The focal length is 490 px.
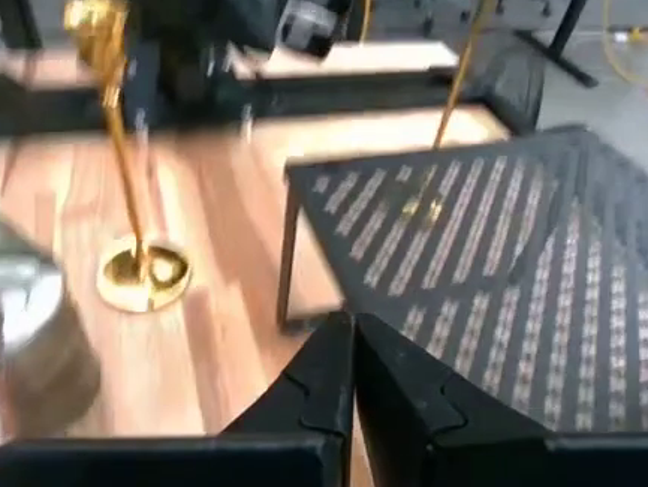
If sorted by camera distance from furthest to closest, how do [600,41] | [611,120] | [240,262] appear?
[600,41], [611,120], [240,262]

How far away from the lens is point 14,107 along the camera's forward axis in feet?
1.495

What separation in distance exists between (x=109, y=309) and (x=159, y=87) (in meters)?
0.266

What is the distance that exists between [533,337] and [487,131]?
443 mm

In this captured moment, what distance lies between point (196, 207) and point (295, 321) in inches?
5.85

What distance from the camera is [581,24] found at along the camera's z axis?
351.9cm

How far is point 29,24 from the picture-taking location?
670 millimetres

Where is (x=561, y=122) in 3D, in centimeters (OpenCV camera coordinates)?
(125.5, -64.0, 258.4)

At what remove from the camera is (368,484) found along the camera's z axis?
27.7 cm

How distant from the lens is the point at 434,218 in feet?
0.799

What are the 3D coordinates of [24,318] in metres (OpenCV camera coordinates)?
(-0.141, 0.035, 0.224)

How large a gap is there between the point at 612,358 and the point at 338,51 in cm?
58.7

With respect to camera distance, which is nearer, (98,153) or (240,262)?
(240,262)

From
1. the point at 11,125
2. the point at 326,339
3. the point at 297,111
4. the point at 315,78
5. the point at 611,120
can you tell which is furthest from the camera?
the point at 611,120

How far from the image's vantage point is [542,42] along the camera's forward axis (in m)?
3.274

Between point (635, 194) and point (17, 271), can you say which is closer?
point (17, 271)

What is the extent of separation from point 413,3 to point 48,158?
11.876ft

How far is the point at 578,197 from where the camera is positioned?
0.901ft

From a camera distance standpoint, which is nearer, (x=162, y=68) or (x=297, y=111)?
(x=162, y=68)

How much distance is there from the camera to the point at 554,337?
0.197 meters

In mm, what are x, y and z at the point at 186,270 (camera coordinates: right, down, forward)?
(-106, 21, 370)

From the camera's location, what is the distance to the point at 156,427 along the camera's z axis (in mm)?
284

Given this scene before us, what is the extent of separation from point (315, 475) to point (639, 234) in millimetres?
281
